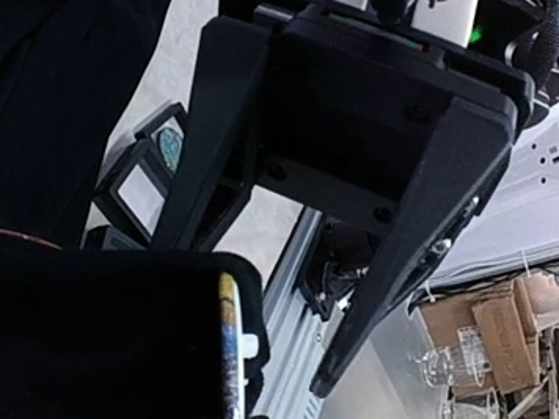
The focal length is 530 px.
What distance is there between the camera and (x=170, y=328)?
10.6cm

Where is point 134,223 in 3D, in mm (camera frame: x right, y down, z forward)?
(-104, 11, 387)

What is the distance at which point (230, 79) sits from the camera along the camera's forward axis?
143mm

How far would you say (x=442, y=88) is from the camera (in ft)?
0.482

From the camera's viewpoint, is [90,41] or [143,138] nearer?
[90,41]

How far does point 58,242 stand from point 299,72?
9.15 inches

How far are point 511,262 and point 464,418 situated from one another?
1.626 ft

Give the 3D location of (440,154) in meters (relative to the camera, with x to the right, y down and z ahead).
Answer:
(0.042, -0.014, 0.138)

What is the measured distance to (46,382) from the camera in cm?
11.0

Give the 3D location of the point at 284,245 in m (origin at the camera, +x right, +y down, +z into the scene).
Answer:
(0.006, 0.040, 0.607)

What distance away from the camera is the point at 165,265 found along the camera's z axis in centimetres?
10.8

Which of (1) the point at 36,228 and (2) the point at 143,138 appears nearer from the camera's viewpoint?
(1) the point at 36,228

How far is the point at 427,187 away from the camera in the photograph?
0.135 m

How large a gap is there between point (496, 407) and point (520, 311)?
75.2 centimetres

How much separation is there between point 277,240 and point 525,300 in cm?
60.2

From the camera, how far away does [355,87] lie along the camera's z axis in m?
0.156

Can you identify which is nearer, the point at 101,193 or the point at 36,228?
the point at 36,228

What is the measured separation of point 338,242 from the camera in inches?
25.75

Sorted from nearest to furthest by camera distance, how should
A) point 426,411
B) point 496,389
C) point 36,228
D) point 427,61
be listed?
point 427,61
point 36,228
point 426,411
point 496,389

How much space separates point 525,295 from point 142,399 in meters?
0.981

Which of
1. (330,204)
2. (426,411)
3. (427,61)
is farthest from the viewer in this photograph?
(426,411)

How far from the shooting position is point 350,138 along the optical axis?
168 millimetres

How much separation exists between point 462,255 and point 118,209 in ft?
2.156
